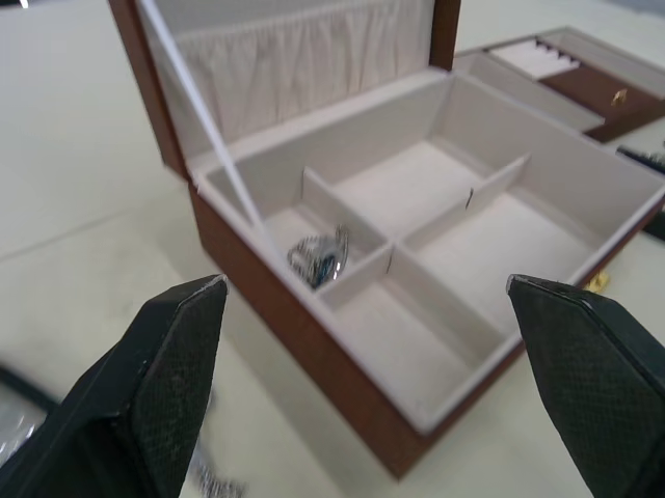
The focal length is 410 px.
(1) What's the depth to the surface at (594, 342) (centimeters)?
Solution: Approx. 6.9 cm
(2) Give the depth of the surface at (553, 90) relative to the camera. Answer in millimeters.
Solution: Approx. 366 mm
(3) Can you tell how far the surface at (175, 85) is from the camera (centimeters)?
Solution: Approx. 20.4 cm
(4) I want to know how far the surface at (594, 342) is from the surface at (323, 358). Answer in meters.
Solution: Approx. 0.120 m
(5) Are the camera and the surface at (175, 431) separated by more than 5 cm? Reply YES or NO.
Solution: YES
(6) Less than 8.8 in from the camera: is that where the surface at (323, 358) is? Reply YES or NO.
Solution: YES
